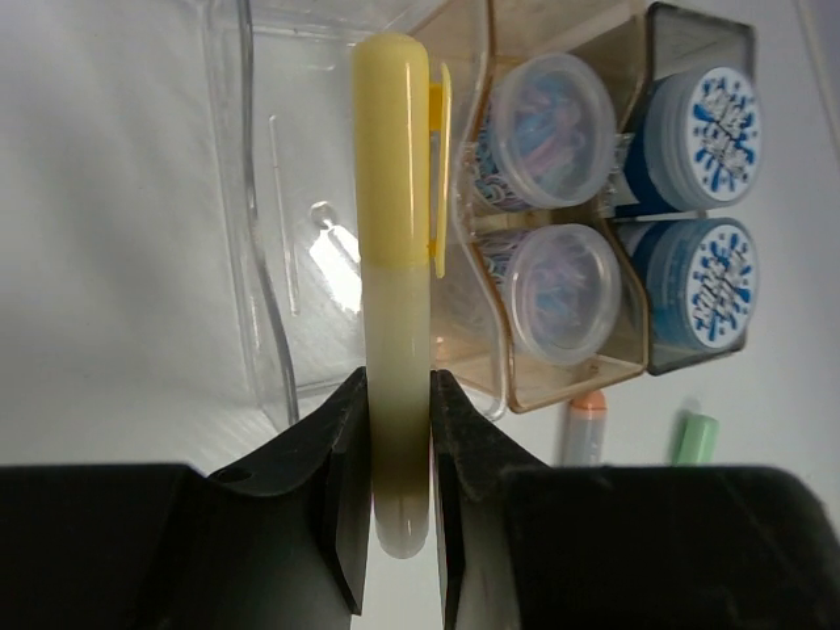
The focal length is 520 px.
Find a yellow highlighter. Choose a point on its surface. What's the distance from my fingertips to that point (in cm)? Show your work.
Where the fingertips would meet: at (403, 378), depth ≈ 14.9 cm
Yellow highlighter: at (398, 104), depth ≈ 8.6 cm
Ahead = object depth - fingertip depth = 8.6 - 14.9 = -6.3 cm
Right of the fingertips ≈ 0.2 cm
Down from the fingertips ≈ -5.3 cm
Total distance = √(ahead² + right² + down²) = √((-6.3)² + 0.2² + (-5.3)²) = 8.2 cm
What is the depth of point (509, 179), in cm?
19.8
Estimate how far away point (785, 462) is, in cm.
43.9
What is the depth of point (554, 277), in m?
0.210
